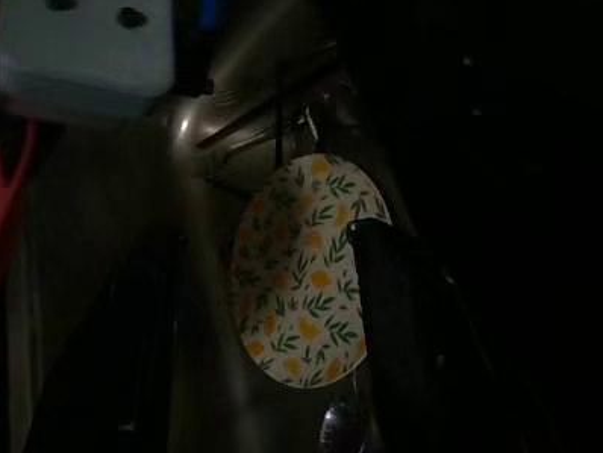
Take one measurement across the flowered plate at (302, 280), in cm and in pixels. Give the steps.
Actual span: about 18.8 cm
Opposite edges: (284, 381), (326, 155)
Span in the image = sqrt((326 - 284)^2 + (381 - 155)^2) = 230 px
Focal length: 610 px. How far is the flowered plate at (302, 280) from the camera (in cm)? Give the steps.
Depth = focal length * actual span / span in the image = 610 * 18.8 / 230 = 49.9 cm
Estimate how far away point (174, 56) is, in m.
0.173
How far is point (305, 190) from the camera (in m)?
0.520
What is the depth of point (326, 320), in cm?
47.0
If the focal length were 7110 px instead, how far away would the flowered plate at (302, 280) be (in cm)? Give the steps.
Depth = focal length * actual span / span in the image = 7110 * 18.8 / 230 = 581.2 cm
